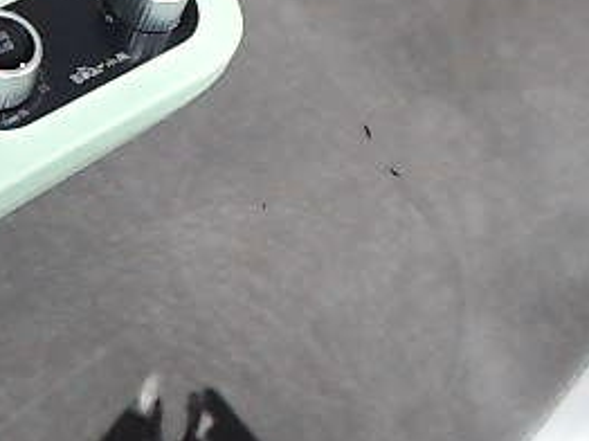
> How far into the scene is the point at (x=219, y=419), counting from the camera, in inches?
The point at (x=219, y=419) sits about 4.4 inches away.
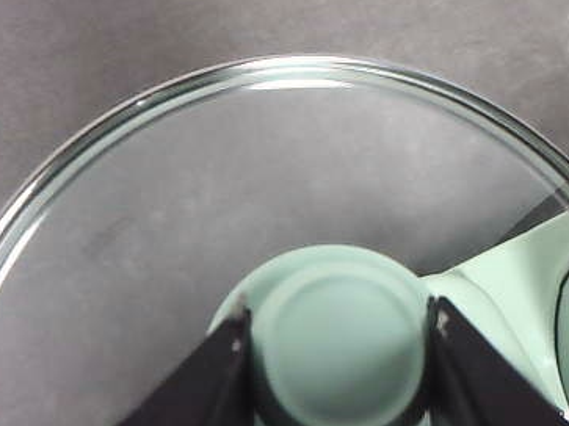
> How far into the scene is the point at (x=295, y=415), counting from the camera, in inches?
The point at (x=295, y=415) sits about 4.2 inches away.
